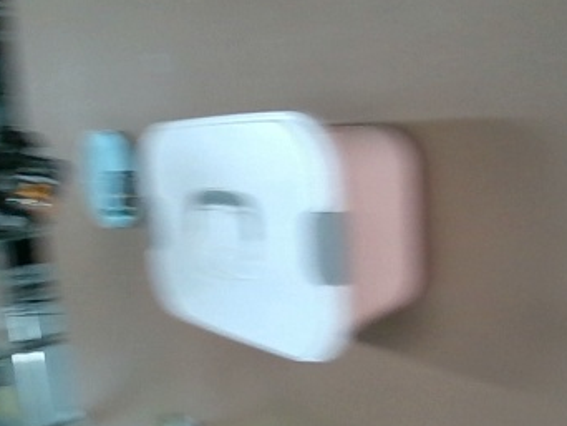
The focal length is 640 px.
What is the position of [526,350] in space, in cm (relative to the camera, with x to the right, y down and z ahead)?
(22.9, 13.0, 59.8)

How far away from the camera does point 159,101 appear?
3.605 feet

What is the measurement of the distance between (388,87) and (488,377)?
1.041 ft

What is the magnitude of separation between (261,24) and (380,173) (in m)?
0.309

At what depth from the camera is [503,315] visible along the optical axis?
2.018ft

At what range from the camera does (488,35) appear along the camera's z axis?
0.594 metres

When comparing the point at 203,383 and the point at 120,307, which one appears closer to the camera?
the point at 203,383

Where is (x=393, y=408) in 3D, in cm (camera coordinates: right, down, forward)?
(13.3, 23.5, 75.4)

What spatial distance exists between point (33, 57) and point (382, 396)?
1224mm

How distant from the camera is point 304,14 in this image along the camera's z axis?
2.565 feet

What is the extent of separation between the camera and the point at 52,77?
1.482 metres

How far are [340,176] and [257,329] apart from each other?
19.7 cm

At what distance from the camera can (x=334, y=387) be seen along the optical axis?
0.841 m

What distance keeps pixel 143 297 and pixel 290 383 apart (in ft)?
1.556

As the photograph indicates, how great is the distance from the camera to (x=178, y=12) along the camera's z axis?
1.009m

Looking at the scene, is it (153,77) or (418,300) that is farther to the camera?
(153,77)

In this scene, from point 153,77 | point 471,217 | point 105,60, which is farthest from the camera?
point 105,60

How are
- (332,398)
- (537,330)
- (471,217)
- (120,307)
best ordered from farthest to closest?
1. (120,307)
2. (332,398)
3. (471,217)
4. (537,330)

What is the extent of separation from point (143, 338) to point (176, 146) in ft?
2.226

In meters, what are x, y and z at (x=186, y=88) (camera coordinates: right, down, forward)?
(-0.151, -0.192, 1.021)

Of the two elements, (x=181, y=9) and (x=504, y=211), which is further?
(x=181, y=9)

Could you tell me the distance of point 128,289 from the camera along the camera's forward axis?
1339 mm

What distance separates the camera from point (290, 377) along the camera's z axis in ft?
3.009
